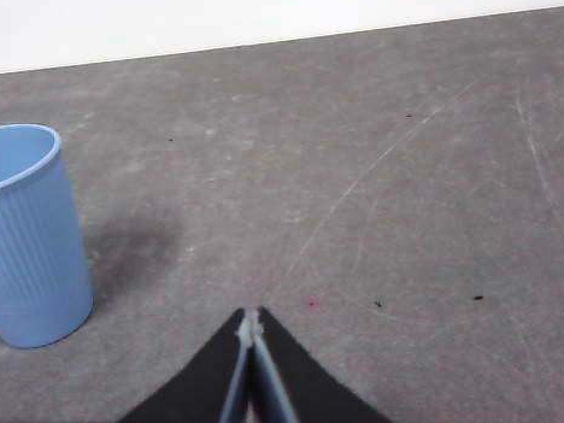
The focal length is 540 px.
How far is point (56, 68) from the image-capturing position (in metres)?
0.75

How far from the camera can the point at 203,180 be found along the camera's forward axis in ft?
1.43

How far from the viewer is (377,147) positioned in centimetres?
44.9

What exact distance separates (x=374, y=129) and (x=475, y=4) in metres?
0.33

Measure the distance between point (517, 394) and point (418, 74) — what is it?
0.40 meters

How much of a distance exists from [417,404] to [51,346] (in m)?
0.20

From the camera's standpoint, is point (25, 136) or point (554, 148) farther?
point (554, 148)

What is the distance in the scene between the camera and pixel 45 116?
59.8cm

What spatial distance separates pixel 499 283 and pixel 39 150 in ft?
0.85

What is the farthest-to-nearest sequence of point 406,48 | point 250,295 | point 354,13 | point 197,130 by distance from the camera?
point 354,13 > point 406,48 > point 197,130 > point 250,295

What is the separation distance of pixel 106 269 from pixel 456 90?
36.1cm

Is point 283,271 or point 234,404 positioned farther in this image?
point 283,271

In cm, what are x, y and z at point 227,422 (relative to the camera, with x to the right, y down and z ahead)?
(-0.9, 3.5, 9.0)

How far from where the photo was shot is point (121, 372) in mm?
277

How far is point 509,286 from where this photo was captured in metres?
0.30

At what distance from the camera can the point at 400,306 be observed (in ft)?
0.97

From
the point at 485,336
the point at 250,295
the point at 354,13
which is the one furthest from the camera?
the point at 354,13

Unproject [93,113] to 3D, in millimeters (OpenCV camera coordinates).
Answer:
(-206, -107, 585)

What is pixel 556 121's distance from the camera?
1.475 ft

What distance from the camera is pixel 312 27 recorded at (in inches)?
28.18

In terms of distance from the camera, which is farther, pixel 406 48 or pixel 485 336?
pixel 406 48

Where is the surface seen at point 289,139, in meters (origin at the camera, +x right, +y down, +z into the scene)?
(0.007, -0.064, 0.481)

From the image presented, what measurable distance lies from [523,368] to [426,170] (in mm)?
184
